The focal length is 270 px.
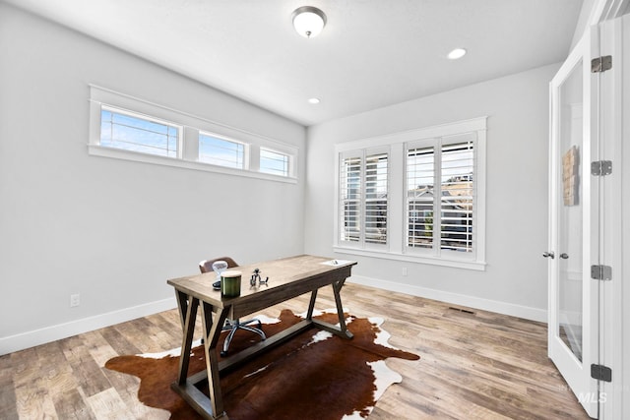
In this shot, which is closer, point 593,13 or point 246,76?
point 593,13

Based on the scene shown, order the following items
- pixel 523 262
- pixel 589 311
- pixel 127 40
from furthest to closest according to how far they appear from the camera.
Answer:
pixel 523 262, pixel 127 40, pixel 589 311

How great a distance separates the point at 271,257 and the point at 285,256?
364 mm

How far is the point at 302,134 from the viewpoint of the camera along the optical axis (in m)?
5.32

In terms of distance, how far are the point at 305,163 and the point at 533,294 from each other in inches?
157

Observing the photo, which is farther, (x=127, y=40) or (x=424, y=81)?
(x=424, y=81)

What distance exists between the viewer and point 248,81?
3541 mm

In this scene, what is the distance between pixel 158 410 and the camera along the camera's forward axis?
165 centimetres

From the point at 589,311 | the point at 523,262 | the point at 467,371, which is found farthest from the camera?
the point at 523,262

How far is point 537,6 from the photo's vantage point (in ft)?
7.27

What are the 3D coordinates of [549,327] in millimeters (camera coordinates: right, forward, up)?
(1999, 2303, -997)

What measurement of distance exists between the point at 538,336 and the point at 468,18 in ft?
10.2

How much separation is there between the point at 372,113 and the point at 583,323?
3.73 meters

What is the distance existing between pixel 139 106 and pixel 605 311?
4331 millimetres

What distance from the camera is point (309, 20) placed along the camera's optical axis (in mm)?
2266

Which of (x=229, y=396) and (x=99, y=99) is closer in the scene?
(x=229, y=396)

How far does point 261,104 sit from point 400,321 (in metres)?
3.69

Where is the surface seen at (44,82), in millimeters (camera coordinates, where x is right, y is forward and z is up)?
(-2484, 2486, 1176)

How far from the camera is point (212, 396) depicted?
159cm

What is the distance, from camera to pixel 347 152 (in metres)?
4.81

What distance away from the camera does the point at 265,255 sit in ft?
14.9

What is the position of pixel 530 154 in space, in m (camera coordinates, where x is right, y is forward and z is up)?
(2.54, 3.20, 0.65)

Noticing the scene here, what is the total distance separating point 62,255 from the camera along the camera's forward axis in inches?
101
